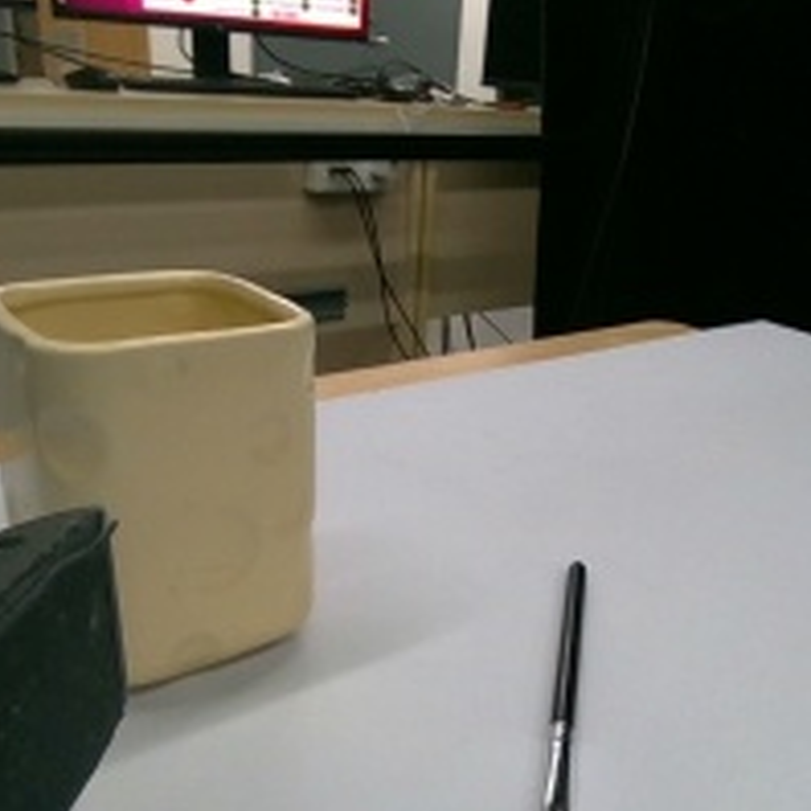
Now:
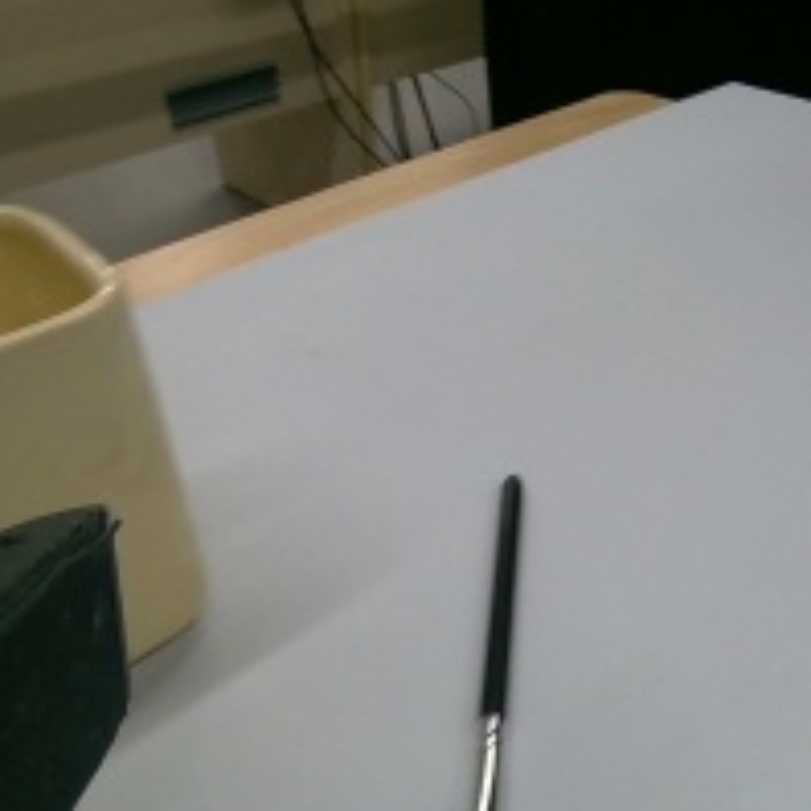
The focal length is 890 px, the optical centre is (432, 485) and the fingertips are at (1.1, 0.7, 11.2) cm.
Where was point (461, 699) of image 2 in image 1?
[533, 711]
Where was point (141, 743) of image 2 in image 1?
[241, 720]
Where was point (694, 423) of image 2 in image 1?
[735, 542]
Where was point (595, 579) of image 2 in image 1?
[652, 641]
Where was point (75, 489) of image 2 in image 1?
[248, 472]
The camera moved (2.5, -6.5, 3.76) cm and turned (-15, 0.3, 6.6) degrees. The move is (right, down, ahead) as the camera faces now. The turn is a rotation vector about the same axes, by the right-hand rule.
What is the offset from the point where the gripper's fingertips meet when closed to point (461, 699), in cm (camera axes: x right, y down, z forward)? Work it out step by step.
Match in image 1: (533, 711)
Lens distortion: small
With the camera's turn undone = (533, 711) rotated by (15, -0.3, -6.6) degrees = (537, 461)
Disparity in y = 461 − 699 = -238 px
Pixels from centre = 461 − 485 = -24 px
Depth = (focal length × move down − pixels from centre × move ahead) ÷ disparity = (890 × (-6.5) − (-24) × 3.76) ÷ (-238) = (-5785 − (-90.24)) ÷ (-238) = -5694.76 ÷ (-238) = 23.9 cm
Right of the camera = (x − centre x) × depth ÷ focal length = (461 − 432) × 23.9 ÷ 890 = 0.8 cm
Down from the camera = (y − centre y) × depth ÷ focal length = (699 − 485) × 23.9 ÷ 890 = 5.7 cm
From the fingertips = (right, down, depth) − fingertips = (0.8, 5.7, 23.9) − (1.1, 0.7, 11.2) = (-0.3, 5.0, 12.7) cm
Between the fingers? no
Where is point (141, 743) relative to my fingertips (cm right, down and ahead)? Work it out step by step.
Match in image 1: (241, 720)
Lens distortion: small
With the camera's turn undone = (241, 720) rotated by (15, -0.3, -6.6) degrees = (257, 502)
Disparity in y = 502 − 743 = -241 px
Pixels from centre = 502 − 485 = 17 px
Depth = (focal length × move down − pixels from centre × move ahead) ÷ disparity = (890 × (-6.5) − 17 × 3.76) ÷ (-241) = (-5785 − 63.92) ÷ (-241) = -5848.92 ÷ (-241) = 24.3 cm
Right of the camera = (x − centre x) × depth ÷ focal length = (141 − 432) × 24.3 ÷ 890 = -7.9 cm
Down from the camera = (y − centre y) × depth ÷ focal length = (743 − 485) × 24.3 ÷ 890 = 7.0 cm
From the fingertips = (right, down, depth) − fingertips = (-7.9, 7.0, 24.3) − (1.1, 0.7, 11.2) = (-9.0, 6.3, 13.1) cm
Between the fingers? no
